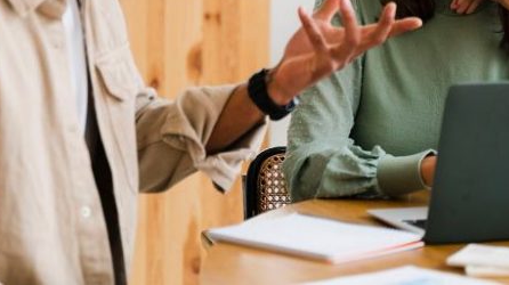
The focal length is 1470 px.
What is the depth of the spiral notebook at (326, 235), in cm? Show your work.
Opposite edges: (204, 233), (422, 243)
Real span ≈ 29.5 cm
Apparent span = √((422 − 204)² + (243 − 233)²) = 218 px
Depth = focal length × real span / apparent span = 1470 × 29.5 / 218 = 198.9 cm
